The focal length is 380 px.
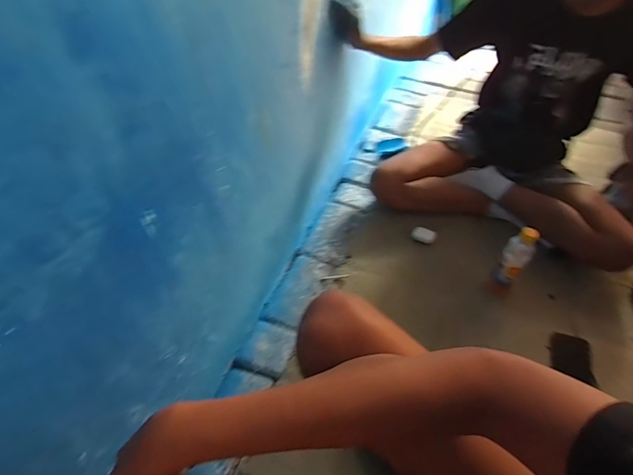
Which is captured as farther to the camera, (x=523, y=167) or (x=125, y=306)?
(x=523, y=167)

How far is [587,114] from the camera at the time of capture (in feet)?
3.497

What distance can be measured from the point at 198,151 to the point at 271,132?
7.91 inches

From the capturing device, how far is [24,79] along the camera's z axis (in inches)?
13.79

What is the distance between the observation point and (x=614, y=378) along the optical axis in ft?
2.484

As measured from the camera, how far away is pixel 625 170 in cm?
111.6

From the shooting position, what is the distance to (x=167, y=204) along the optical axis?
55.3 centimetres

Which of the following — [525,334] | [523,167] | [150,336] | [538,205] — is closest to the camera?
[150,336]

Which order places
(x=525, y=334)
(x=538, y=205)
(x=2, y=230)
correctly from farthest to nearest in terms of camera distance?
(x=538, y=205)
(x=525, y=334)
(x=2, y=230)

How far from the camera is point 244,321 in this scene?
88.4 centimetres

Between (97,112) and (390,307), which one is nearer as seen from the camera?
(97,112)

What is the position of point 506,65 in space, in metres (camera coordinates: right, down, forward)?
(0.520, -0.467, 0.980)

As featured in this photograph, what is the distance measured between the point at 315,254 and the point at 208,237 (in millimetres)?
421

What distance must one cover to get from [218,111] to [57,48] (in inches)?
9.45

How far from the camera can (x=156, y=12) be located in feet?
1.466

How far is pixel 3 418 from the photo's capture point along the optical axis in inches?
16.11

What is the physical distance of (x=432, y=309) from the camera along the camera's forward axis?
0.944 m

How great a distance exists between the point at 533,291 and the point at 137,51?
957mm

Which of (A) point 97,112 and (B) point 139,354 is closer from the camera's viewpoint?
(A) point 97,112

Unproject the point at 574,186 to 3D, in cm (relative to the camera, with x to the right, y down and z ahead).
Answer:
(72.4, -14.4, 99.3)

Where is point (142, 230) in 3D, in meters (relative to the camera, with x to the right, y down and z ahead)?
(-0.231, -0.009, 0.525)

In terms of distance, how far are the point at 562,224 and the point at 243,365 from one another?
87.7 centimetres

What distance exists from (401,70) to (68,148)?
158.1 centimetres
